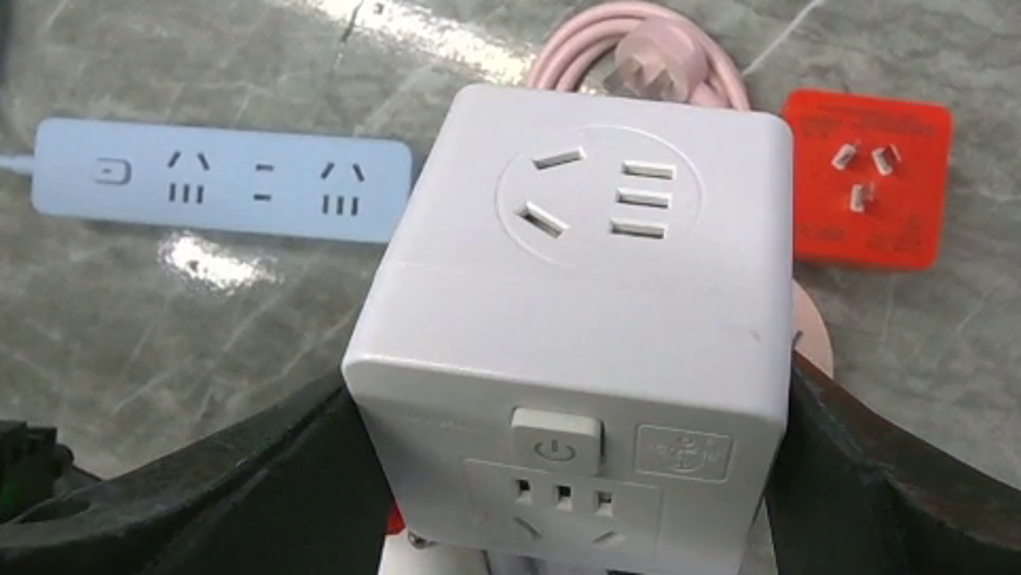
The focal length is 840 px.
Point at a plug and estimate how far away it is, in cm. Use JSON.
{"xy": [565, 362], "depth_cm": 10.6}
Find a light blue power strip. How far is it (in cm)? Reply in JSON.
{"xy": [161, 176], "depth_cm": 35.8}
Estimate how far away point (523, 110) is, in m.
0.139
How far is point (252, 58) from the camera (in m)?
0.383
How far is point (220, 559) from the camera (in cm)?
8.0
